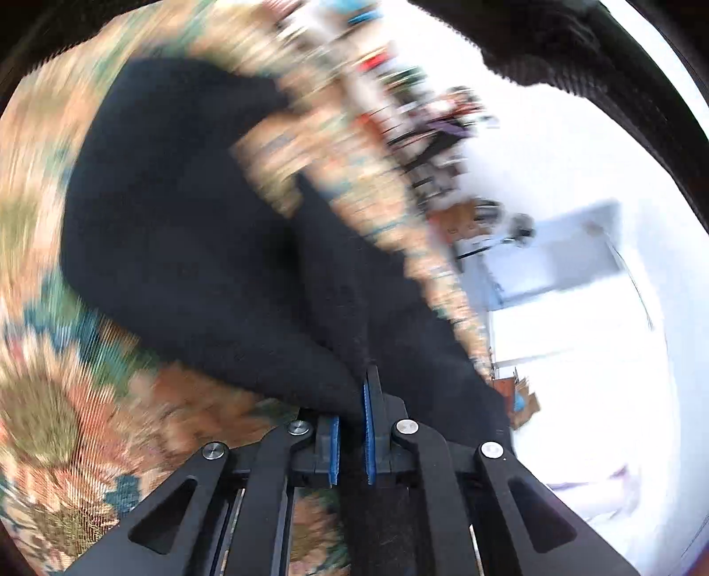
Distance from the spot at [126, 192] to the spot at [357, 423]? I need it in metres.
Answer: around 0.17 m
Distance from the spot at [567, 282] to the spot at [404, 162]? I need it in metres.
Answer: around 3.28 m
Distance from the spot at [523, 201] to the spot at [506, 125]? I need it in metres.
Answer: around 0.96 m
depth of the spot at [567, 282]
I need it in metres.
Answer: around 3.21 m
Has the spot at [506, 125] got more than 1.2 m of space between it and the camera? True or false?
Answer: true
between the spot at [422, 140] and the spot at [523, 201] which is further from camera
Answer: the spot at [523, 201]
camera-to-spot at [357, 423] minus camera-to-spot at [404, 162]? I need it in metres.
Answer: around -1.81 m
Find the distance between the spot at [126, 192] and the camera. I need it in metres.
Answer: around 0.11 m
